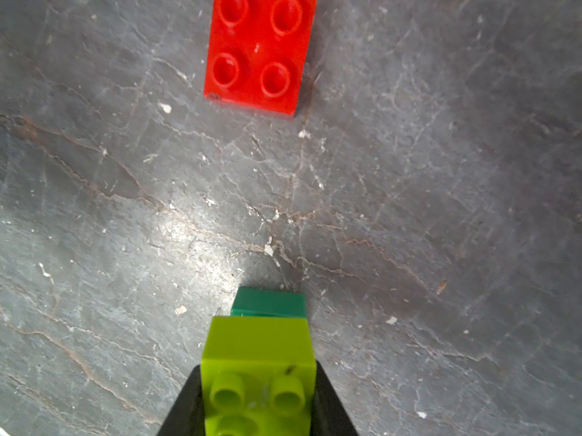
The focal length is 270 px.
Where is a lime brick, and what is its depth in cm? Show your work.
Position in the image: (258, 361)
Opposite edges: (202, 384), (314, 387)
Size in pixels = sqrt((314 - 202)^2 + (387 - 384)^2) = 112 px
True size: about 3.2 cm
Distance = focal length * true size / size in pixels = 270 * 3.2 / 112 = 7.7 cm
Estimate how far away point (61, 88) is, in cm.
11.6
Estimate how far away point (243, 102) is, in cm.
9.1
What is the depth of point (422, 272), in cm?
11.7
